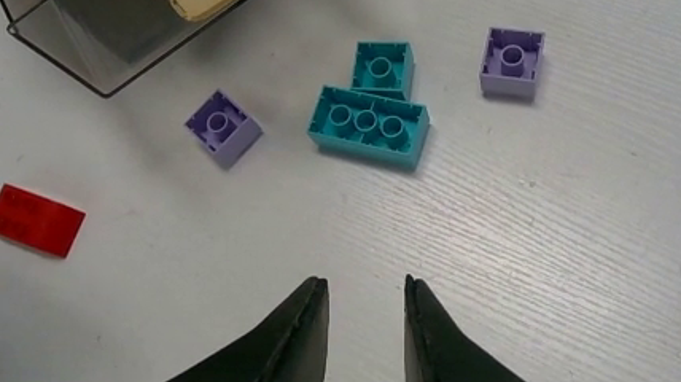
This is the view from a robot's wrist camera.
To touch the lavender plastic brick seen at (223, 128) and then the teal plastic brick seen at (354, 123), should the gripper travel to the right or left?
right
Which direction, left or right, must x grow across the image so that the teal plastic brick seen at (354, 123) gets a larger x than the lavender plastic brick seen at (223, 128)?
right
